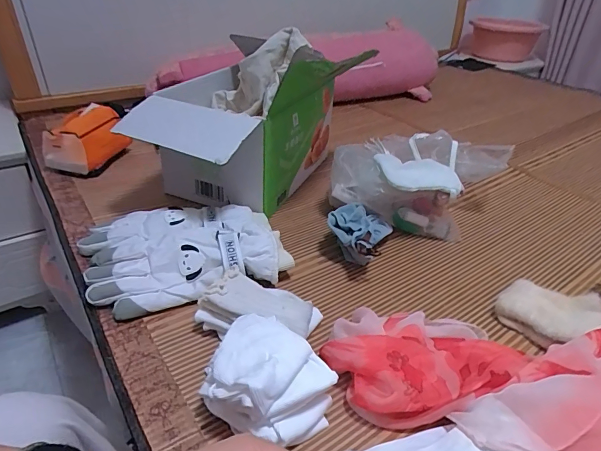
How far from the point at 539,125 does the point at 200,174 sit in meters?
0.972

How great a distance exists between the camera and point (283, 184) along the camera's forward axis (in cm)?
70.0

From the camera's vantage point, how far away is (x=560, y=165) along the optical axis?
92.6 centimetres

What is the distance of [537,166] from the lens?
0.901 metres

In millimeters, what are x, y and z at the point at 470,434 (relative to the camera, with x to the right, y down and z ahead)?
(148, 183, 346)

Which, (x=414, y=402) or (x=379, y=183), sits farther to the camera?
(x=379, y=183)

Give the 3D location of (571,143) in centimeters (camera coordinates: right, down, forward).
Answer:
(70.0, -21.2, 102.5)

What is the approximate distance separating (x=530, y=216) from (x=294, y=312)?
53.0 cm

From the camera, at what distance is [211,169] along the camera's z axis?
0.656 meters

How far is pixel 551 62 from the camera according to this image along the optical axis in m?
1.765

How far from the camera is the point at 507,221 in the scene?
0.729 metres

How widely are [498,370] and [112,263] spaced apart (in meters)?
0.460

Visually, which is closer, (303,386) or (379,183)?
(303,386)

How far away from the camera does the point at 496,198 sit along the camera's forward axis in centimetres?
78.0

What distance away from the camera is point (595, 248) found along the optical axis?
666mm

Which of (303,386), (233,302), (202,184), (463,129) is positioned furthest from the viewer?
(463,129)

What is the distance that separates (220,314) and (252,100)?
17.15 inches

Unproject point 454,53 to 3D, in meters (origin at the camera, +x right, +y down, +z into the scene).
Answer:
(0.663, -0.743, 1.714)

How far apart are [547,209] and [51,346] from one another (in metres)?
1.221

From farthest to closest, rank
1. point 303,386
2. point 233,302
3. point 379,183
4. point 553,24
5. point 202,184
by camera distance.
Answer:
point 553,24 → point 202,184 → point 379,183 → point 233,302 → point 303,386

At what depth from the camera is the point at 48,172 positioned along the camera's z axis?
0.781 meters

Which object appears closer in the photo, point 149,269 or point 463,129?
point 149,269

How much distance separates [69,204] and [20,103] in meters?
0.523
